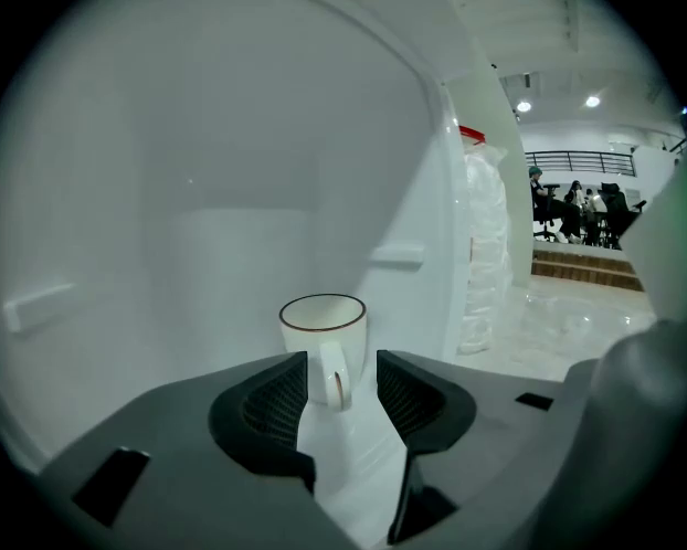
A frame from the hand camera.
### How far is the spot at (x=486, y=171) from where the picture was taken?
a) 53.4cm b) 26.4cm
b

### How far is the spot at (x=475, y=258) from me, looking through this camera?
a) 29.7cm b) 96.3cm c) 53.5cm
a

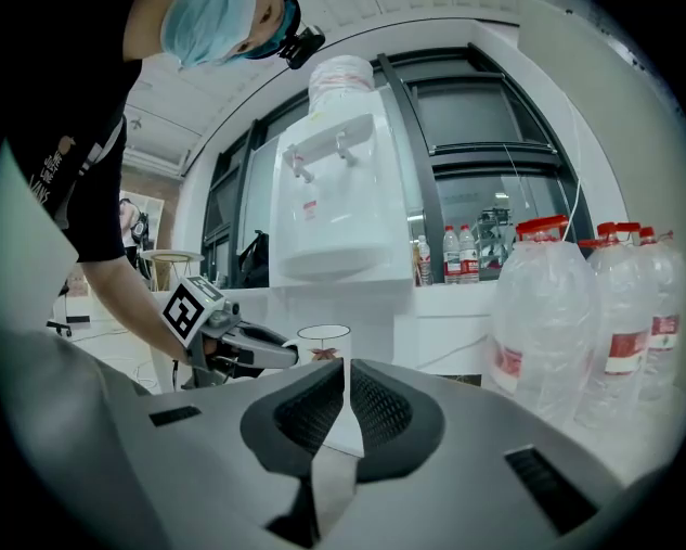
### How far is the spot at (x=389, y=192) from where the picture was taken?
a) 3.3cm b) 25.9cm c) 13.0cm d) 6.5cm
b

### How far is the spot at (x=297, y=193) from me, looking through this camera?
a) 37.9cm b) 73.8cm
a

